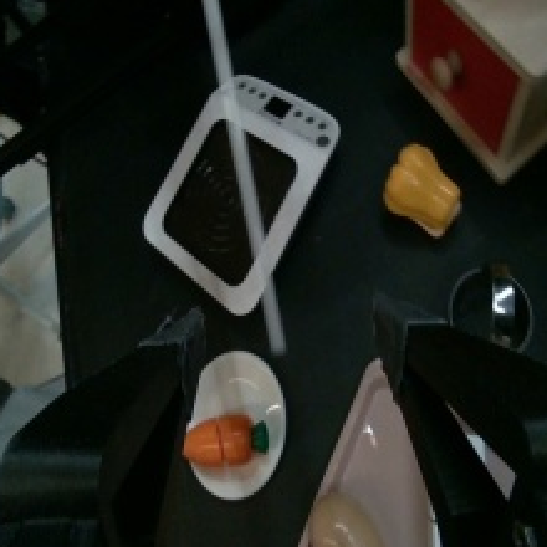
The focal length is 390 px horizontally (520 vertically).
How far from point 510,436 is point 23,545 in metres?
0.091

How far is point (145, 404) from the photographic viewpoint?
0.091m

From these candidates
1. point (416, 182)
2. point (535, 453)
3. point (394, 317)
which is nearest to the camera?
point (535, 453)

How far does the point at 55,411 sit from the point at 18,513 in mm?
16

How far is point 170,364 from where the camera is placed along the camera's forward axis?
0.351ft

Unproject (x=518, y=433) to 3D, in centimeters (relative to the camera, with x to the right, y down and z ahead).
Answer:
(4.6, 2.3, 7.3)

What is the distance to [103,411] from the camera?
0.082 m

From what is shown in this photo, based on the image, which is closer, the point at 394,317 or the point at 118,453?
the point at 118,453

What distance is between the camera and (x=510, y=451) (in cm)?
7.6

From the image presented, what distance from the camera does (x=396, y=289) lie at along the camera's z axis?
0.332 meters

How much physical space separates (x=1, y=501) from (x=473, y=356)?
0.103 meters

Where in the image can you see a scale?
(242, 187)

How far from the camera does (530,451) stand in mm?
71

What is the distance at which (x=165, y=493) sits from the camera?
0.347 ft

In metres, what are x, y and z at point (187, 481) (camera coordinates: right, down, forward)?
(-0.074, 0.134, 0.335)

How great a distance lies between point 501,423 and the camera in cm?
7.8

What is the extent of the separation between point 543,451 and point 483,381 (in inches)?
0.64
